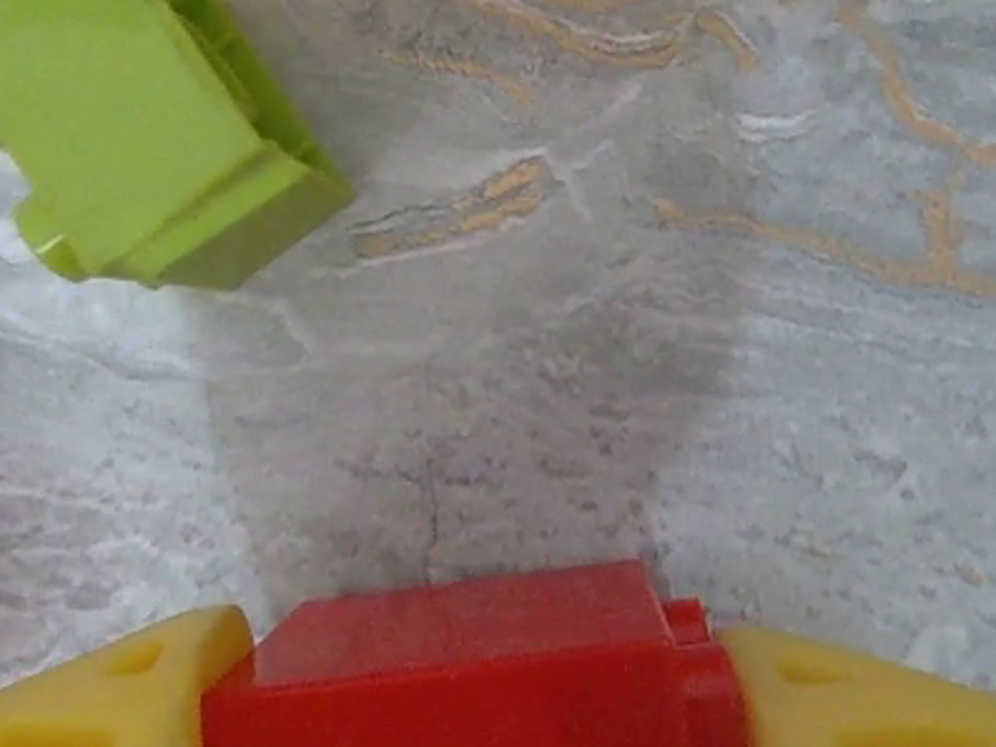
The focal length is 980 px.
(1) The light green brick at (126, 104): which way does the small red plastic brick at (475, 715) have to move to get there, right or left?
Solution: left
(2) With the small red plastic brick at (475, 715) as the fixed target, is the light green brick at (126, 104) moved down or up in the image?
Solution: down
